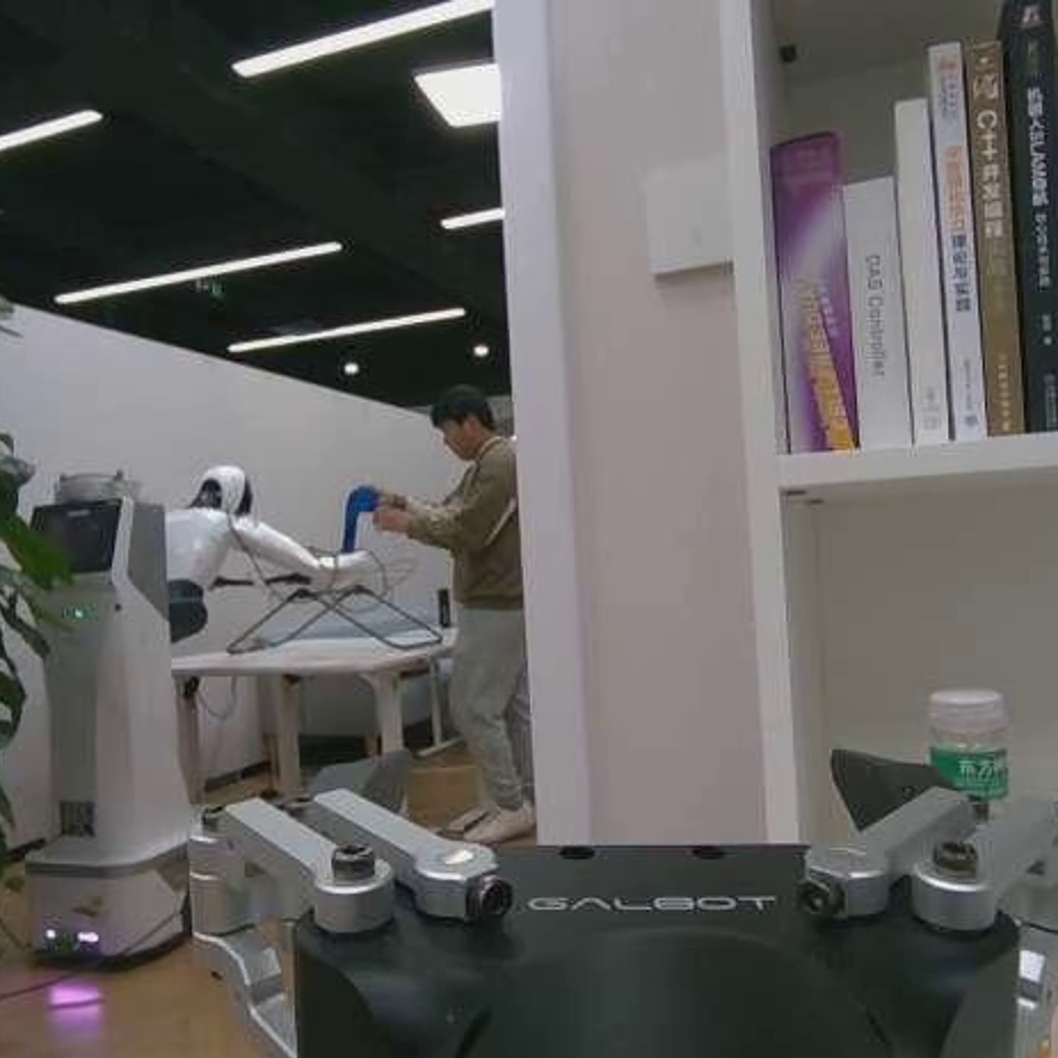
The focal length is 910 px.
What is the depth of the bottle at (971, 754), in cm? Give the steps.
True size ≈ 4.0 cm
Endpoints: (931, 754), (1006, 754)
Size in pixels = 1006 - 931 = 75 px
Distance from the camera = focal length * true size / size in pixels = 910 * 4.0 / 75 = 48.5 cm
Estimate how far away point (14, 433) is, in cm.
356.3
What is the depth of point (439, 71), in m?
4.595
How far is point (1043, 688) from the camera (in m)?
0.679
